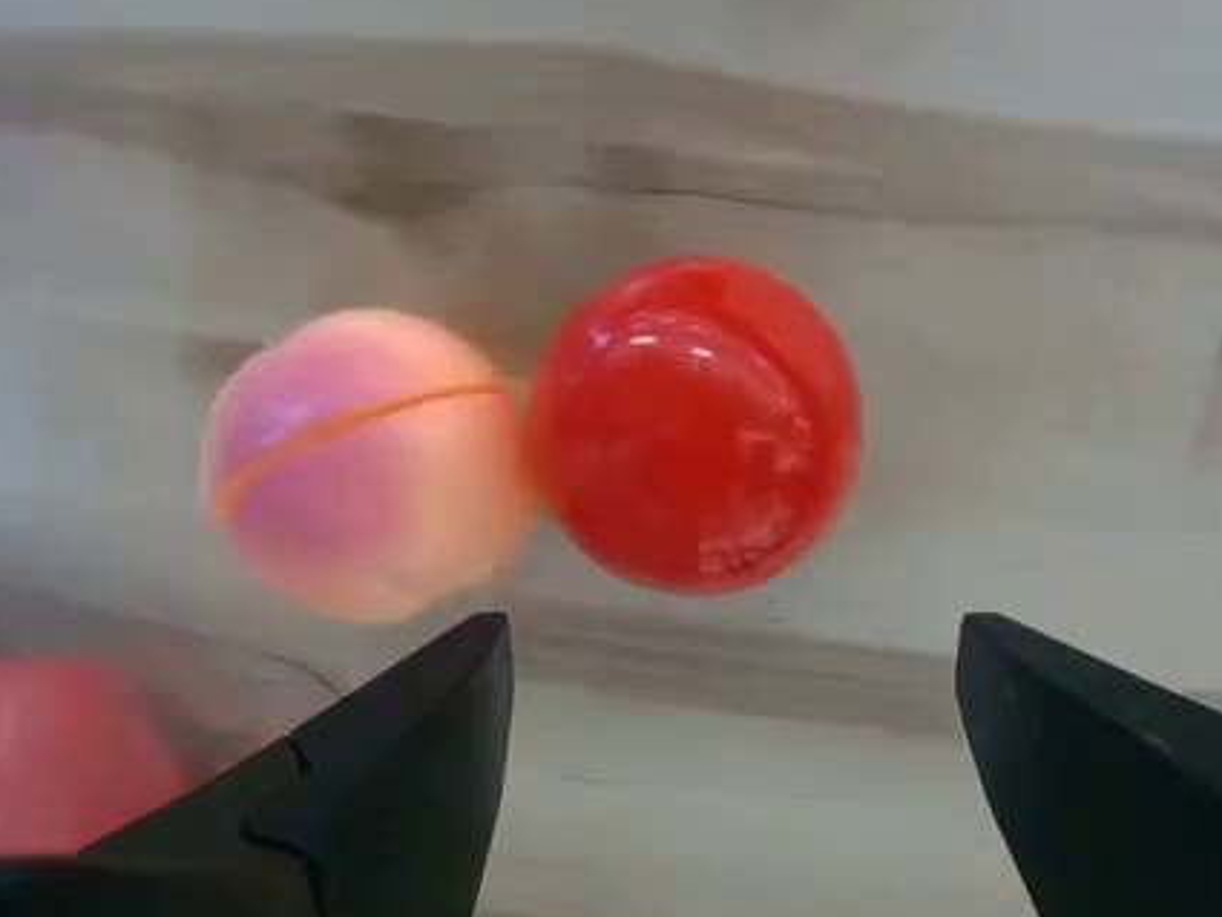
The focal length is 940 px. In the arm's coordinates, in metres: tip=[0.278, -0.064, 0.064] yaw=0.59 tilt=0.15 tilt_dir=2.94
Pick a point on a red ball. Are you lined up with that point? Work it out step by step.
Red ball: at (697, 395)
Going straight down, the gripper lands at: (765, 559)
Gap right in the image: about -0.010 m
Gap up in the image: about 0.025 m
Image right, in the arm's axes = (cos(yaw), sin(yaw)) = (cos(0.59), sin(0.59)) = (0.831, 0.556)
Image up, in the arm's axes = (-sin(yaw), cos(yaw)) = (-0.556, 0.831)
Move = gap right * image right + gap up * image up = -0.010 * (0.831, 0.556) + 0.025 * (-0.556, 0.831) = (-0.022, 0.015) m
Target = tip + move = (0.278, -0.064) + (-0.022, 0.015) = (0.256, -0.049) m
Distance to move = sqrt((-0.022)^2 + 0.015^2) = 0.027 m
Lined up (within 0.02 m)? 0.027 >= 0.02, so no
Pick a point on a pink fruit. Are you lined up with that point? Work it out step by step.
Pink fruit: at (366, 484)
Going straight down, the gripper lands at: (765, 559)
Gap right in the image: about -0.060 m
Gap up in the image: about 0.011 m
Image right, in the arm's axes = (cos(yaw), sin(yaw)) = (cos(0.59), sin(0.59)) = (0.831, 0.556)
Image up, in the arm's axes = (-sin(yaw), cos(yaw)) = (-0.556, 0.831)
Move = gap right * image right + gap up * image up = -0.060 * (0.831, 0.556) + 0.011 * (-0.556, 0.831) = (-0.056, -0.024) m
Target = tip + move = (0.278, -0.064) + (-0.056, -0.024) = (0.222, -0.088) m
Distance to move = sqrt((-0.056)^2 + (-0.024)^2) = 0.061 m
Lined up (within 0.02 m)? 0.061 >= 0.02, so no
